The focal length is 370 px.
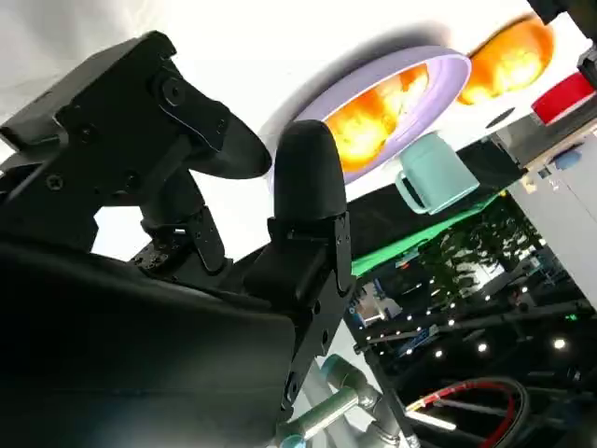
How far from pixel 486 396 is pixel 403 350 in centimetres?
106.5

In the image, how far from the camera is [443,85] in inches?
12.79

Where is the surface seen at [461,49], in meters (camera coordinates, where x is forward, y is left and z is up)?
(0.316, -0.142, 0.155)

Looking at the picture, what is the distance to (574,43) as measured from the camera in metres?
0.49

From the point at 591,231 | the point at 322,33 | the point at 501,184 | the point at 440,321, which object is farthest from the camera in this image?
the point at 440,321

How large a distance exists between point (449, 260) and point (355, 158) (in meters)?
4.08

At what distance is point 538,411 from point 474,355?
3.153 ft

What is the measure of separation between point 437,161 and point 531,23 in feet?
0.64

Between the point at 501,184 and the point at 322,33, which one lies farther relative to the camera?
the point at 501,184

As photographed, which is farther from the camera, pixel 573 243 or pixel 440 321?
pixel 440 321

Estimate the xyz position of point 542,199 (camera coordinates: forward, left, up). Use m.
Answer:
(2.366, -1.590, 0.186)

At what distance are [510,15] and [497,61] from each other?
0.04 m

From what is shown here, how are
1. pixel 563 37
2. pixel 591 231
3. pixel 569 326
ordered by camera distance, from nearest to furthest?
pixel 563 37 < pixel 591 231 < pixel 569 326

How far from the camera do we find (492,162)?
1.11m

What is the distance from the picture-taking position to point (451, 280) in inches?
157.57

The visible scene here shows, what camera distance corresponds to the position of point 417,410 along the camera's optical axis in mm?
4153

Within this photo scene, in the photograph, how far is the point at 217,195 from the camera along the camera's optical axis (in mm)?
323

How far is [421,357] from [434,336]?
1.010 feet

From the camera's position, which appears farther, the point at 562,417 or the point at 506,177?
the point at 562,417

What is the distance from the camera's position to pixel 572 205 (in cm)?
223.5

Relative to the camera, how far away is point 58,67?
0.14 meters

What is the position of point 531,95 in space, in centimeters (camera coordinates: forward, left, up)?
(62.2, -39.9, 22.7)

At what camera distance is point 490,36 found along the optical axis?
32.1cm
